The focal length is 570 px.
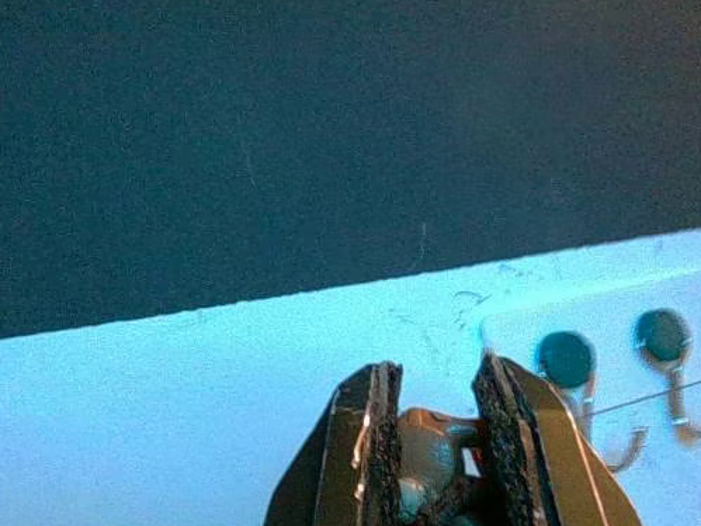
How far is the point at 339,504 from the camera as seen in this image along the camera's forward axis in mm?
70

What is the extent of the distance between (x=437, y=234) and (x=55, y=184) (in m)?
0.12

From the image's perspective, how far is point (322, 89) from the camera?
201 mm

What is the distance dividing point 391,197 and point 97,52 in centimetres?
10.6

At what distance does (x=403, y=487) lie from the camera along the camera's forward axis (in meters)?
0.09

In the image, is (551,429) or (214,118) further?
(214,118)

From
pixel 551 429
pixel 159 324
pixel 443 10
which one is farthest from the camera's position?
pixel 443 10

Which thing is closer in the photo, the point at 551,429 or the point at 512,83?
the point at 551,429

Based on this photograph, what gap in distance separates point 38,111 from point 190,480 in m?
0.12

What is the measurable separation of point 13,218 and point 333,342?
102 millimetres

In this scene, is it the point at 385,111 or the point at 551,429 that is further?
the point at 385,111

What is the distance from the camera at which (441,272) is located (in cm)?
19.2

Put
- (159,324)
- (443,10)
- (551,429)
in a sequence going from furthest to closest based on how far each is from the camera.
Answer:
1. (443,10)
2. (159,324)
3. (551,429)

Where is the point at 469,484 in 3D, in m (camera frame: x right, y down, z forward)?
(0.019, 0.034, 0.088)

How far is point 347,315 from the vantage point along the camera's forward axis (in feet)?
0.59

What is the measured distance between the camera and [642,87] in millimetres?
233

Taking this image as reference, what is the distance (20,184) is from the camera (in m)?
0.17

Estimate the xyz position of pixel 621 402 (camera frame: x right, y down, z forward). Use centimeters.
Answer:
(8.9, 4.6, 18.6)

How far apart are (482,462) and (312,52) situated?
15.7 centimetres

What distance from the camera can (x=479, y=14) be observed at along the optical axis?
22.2 cm

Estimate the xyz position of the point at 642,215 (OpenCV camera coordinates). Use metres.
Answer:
(0.111, -0.018, 0.217)

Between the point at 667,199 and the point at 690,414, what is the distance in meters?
0.08

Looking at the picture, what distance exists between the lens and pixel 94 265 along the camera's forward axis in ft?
0.56
